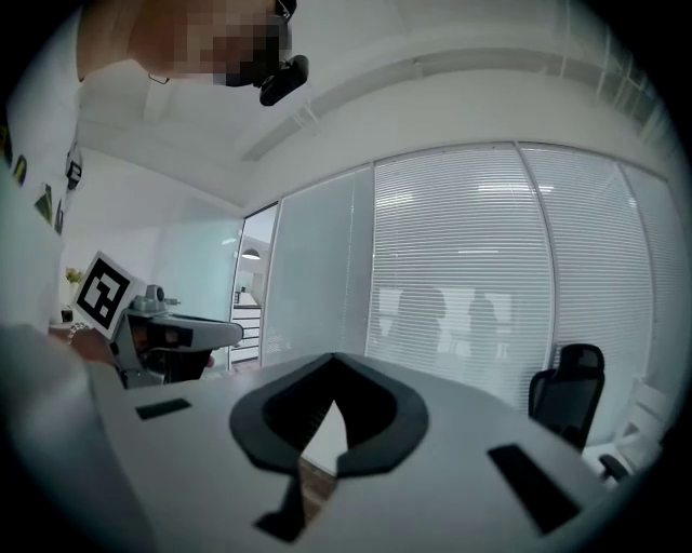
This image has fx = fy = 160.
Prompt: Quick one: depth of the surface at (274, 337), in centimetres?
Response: ~143.8 cm

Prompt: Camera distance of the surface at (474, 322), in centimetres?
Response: ~71.9 cm

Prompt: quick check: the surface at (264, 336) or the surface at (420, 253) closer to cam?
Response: the surface at (420, 253)

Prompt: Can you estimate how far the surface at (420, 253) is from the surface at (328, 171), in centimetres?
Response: ~114.0 cm

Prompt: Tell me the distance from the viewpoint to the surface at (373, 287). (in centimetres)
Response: ~103.7 cm

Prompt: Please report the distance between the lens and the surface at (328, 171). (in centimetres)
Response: ~138.9 cm

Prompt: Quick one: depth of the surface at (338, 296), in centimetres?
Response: ~115.2 cm

